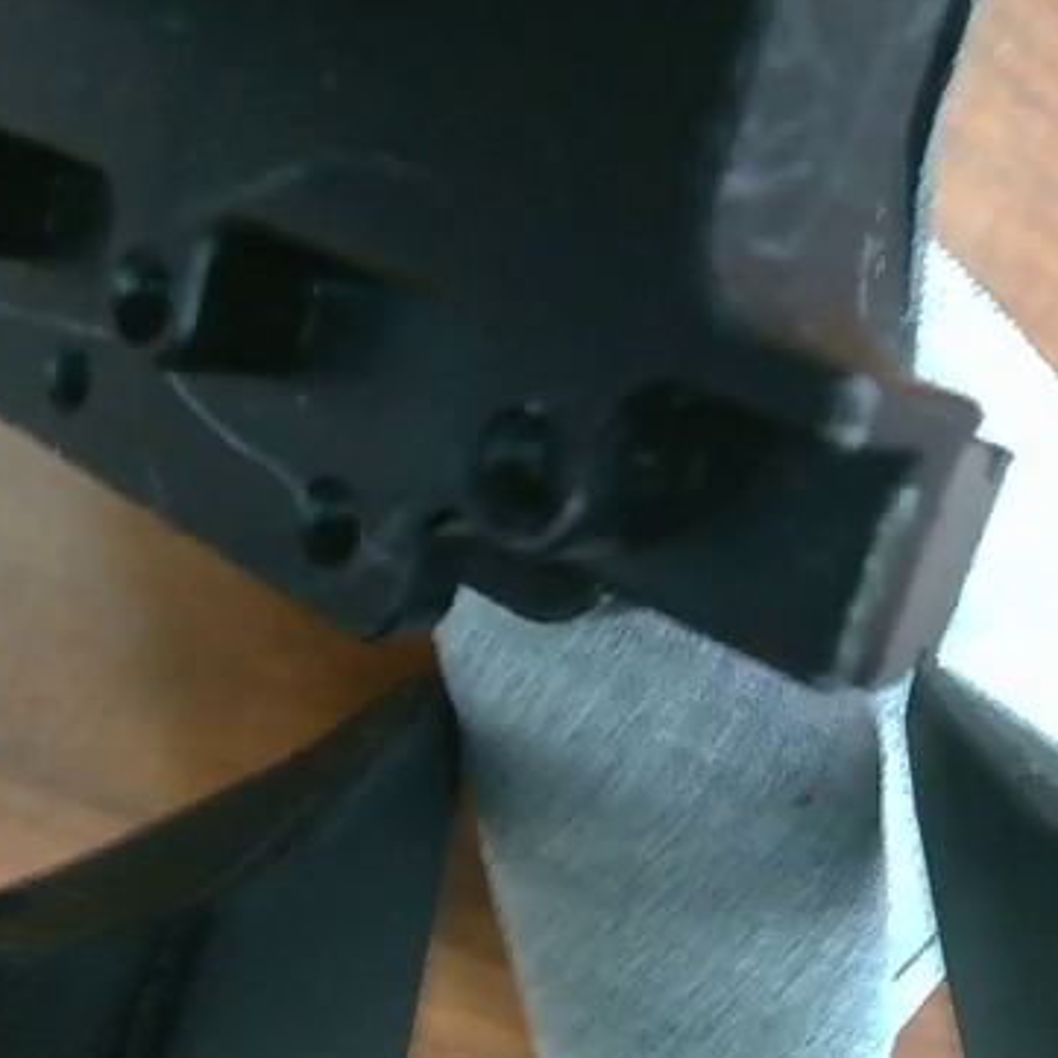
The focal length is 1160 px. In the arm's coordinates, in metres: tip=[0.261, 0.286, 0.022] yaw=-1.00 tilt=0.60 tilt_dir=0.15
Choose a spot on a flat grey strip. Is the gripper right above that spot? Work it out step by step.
Flat grey strip: at (696, 918)
Spot straight below the gripper: (678, 693)
Gap right in the picture: about -0.002 m
Gap up in the picture: about -0.024 m
Picture right, in the arm's axes = (cos(yaw), sin(yaw)) = (cos(-1.00), sin(-1.00)) = (0.540, -0.841)
Picture up, in the arm's axes = (-sin(yaw), cos(yaw)) = (0.841, 0.540)
Move = gap right * picture right + gap up * picture up = -0.002 * (0.540, -0.841) + (-0.024) * (0.841, 0.540) = (-0.021, -0.011) m
Goal = tip + move = (0.261, 0.286) + (-0.021, -0.011) = (0.240, 0.275) m
Length of the move = sqrt((-0.021)^2 + (-0.011)^2) = 0.024 m
Lined up (within 0.02 m)? 0.024 >= 0.02, so no
